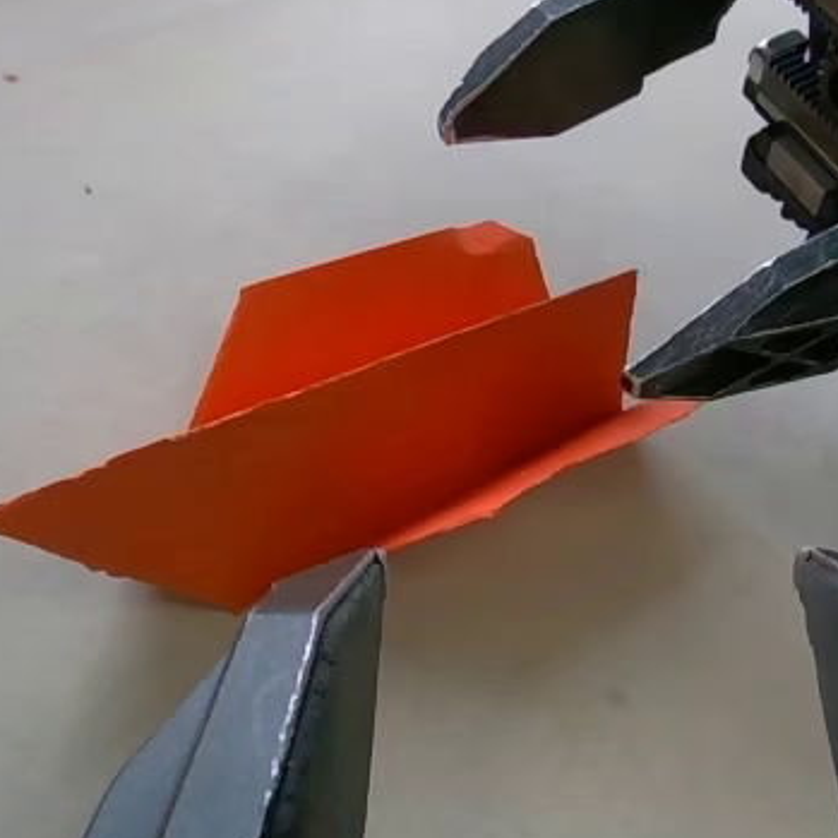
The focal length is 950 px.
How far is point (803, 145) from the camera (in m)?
0.194
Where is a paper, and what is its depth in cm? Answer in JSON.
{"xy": [394, 387], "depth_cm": 15.5}
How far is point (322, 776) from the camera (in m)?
0.069
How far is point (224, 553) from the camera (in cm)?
15.9
